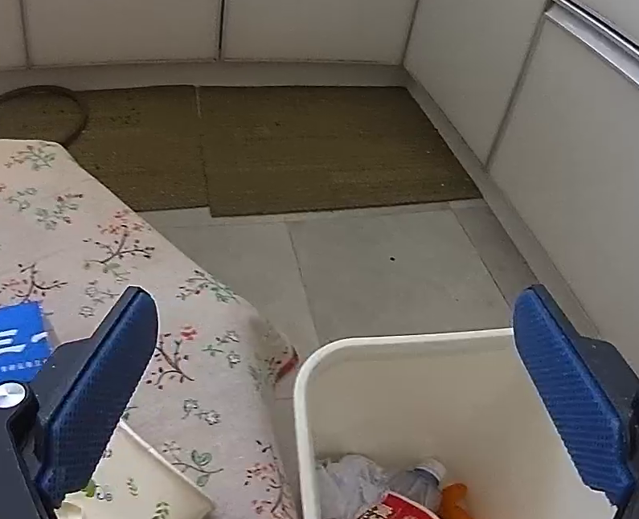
What's the 3D distance the crushed paper cup located at (134,508) to the white trash bin located at (338,360)? (in inches)
6.4 inches
What's the 3D distance the crumpled grey paper ball located at (354,476) to the spot at pixel (329,119)? (in inches)
28.4 inches
What's the 3D distance the spot at pixel (319,50) to the spot at pixel (330,398)? (in inches)
31.6 inches
